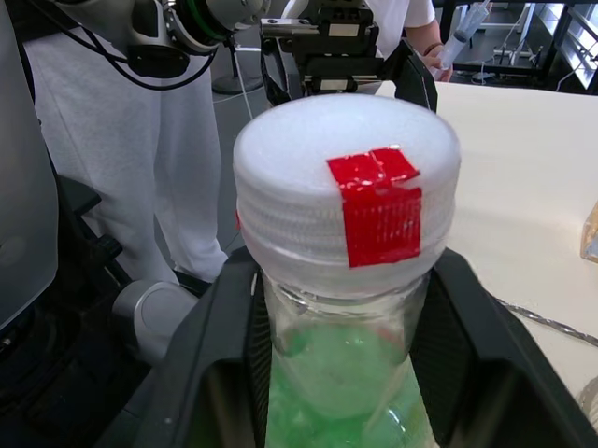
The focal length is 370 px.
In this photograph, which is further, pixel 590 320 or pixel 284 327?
pixel 590 320

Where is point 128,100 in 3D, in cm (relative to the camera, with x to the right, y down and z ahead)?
(-28.8, -20.6, 61.3)

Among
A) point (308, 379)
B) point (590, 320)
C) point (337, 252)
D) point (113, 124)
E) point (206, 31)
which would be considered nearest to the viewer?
point (337, 252)

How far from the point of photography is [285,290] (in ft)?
0.220

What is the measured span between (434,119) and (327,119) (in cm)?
1.9

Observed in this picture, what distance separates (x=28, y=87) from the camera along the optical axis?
0.309m

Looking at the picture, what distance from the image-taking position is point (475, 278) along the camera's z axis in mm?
68

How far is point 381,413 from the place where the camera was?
0.298 ft

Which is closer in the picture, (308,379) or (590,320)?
(308,379)

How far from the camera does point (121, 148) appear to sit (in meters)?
0.646

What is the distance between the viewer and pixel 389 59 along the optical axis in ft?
0.705

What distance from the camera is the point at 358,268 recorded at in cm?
5.8

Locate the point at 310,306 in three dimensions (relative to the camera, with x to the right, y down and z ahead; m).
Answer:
(0.002, 0.015, 0.066)

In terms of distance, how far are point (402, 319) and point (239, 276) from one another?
3.3 centimetres

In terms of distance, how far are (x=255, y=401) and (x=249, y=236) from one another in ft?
0.091

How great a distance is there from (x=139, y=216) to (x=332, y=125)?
752mm

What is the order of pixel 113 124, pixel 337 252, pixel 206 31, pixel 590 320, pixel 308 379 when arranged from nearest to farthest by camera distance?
pixel 337 252 → pixel 308 379 → pixel 590 320 → pixel 206 31 → pixel 113 124

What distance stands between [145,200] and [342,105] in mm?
739

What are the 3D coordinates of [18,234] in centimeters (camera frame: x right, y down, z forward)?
(-24.7, 1.1, 31.7)

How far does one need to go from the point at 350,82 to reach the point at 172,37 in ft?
0.695

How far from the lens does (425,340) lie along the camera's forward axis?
0.241 feet

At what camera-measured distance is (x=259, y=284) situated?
0.233 ft

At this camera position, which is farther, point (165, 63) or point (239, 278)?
point (165, 63)
